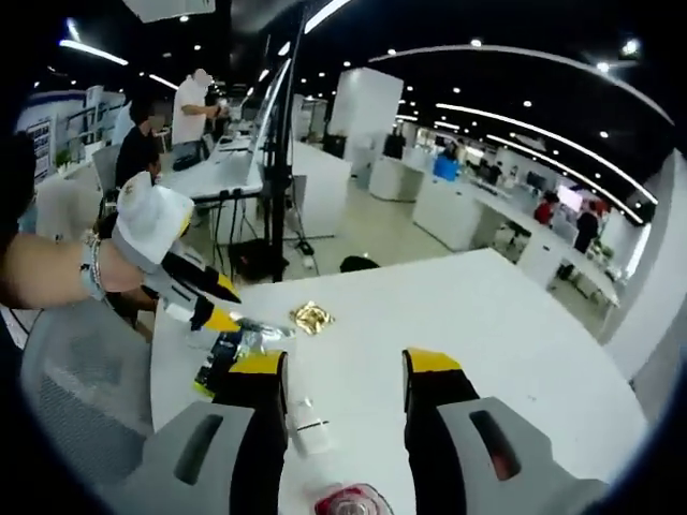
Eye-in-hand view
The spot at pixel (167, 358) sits 24 centimetres from the camera.
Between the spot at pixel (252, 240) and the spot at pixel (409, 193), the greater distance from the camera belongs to the spot at pixel (409, 193).
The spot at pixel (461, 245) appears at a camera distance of 253 centimetres.
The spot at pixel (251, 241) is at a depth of 174 centimetres.
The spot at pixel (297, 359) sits 31 centimetres from the camera.
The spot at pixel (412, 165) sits 295 centimetres from the camera.
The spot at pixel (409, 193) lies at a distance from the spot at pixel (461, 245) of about 148 centimetres.
